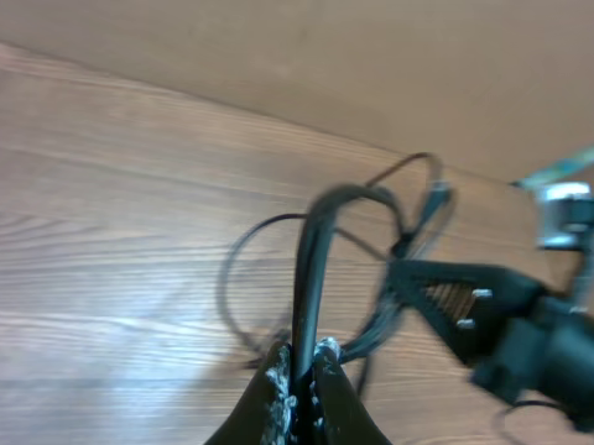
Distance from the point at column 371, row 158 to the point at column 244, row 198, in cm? It's about 30.2 centimeters.
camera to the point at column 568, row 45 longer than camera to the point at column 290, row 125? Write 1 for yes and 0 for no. 0
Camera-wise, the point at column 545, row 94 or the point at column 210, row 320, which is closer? The point at column 210, row 320 is closest.
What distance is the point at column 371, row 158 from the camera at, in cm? Maybe 81.7 centimeters.
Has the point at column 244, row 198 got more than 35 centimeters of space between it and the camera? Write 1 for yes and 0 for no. 1
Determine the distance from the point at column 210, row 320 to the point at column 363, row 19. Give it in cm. I get 47.2 centimeters.
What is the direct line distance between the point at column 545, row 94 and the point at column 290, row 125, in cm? approx 46.0 centimeters
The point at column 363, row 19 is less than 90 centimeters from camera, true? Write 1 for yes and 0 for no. 1
